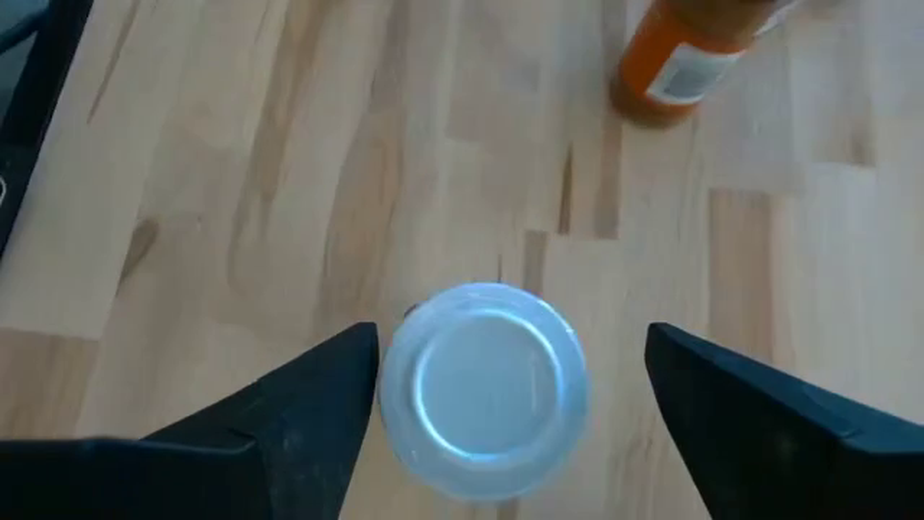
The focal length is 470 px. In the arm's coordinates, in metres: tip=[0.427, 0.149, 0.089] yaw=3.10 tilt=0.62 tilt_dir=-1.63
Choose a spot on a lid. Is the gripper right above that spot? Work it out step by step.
Lid: at (482, 396)
Where the gripper would land: (515, 342)
Gap right in the image ≈ -0.008 m
Gap up in the image ≈ -0.012 m
Image right, in the arm's axes = (cos(yaw), sin(yaw)) = (cos(3.10), sin(3.10)) = (-0.999, 0.042)
Image up, in the arm's axes = (-sin(yaw), cos(yaw)) = (-0.042, -0.999)
Move = gap right · image right + gap up · image up = -0.008 · (-0.999, 0.042) + (-0.012) · (-0.042, -0.999) = (0.008, 0.012) m
Target = tip + move = (0.427, 0.149) + (0.008, 0.012) = (0.435, 0.161) m
Distance to move = √(0.008² + 0.012²) = 0.014 m
Lined up (within 0.02 m)? 0.014 < 0.02, so yes
